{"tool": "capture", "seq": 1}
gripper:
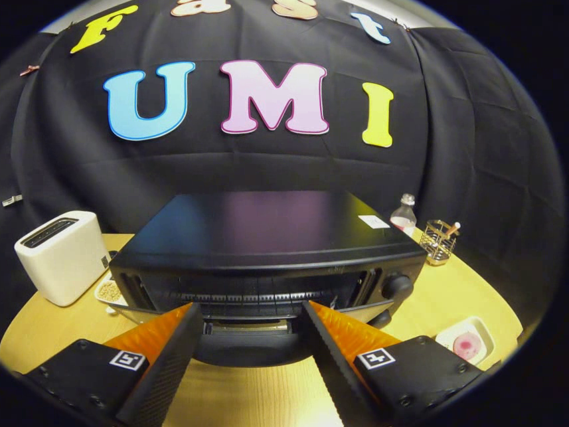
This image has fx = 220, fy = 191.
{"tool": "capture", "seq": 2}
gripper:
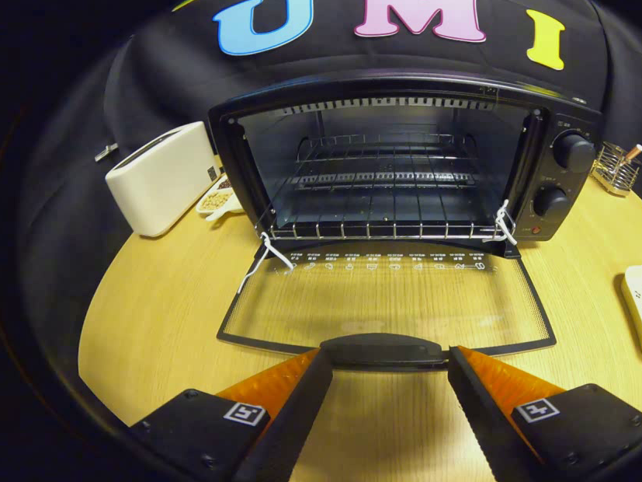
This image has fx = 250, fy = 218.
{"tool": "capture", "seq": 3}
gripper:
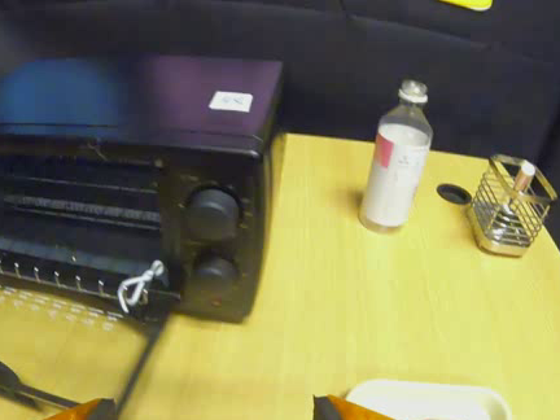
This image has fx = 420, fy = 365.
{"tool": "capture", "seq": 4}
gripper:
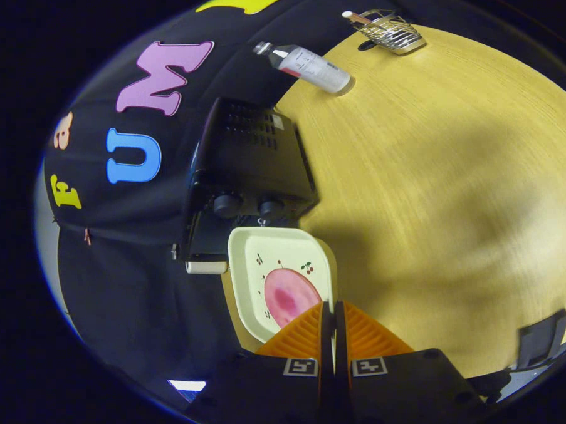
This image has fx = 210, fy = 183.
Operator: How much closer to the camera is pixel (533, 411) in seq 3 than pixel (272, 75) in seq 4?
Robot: 9.6 inches
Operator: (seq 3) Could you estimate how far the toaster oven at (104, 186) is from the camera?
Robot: approximately 16.7 inches
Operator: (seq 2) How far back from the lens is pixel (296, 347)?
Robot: approximately 8.4 inches
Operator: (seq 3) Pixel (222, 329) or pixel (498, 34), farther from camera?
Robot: pixel (498, 34)
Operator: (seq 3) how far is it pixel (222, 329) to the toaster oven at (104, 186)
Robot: approximately 8.5 inches
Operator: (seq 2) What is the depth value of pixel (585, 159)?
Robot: approximately 4.3 inches
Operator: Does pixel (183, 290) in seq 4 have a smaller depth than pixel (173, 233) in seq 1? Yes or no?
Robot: no
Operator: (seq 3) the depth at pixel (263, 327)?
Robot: approximately 14.6 inches
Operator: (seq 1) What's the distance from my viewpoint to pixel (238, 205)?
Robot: approximately 12.5 inches
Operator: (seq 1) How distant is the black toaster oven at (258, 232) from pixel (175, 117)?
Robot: approximately 22.6 inches
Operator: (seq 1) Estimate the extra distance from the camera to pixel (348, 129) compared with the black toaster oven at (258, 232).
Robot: approximately 18.5 inches
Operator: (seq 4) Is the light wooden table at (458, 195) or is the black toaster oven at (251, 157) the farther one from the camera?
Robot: the black toaster oven
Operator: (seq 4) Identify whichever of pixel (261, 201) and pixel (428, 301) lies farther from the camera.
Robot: pixel (261, 201)
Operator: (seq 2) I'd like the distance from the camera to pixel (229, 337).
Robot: approximately 9.4 inches
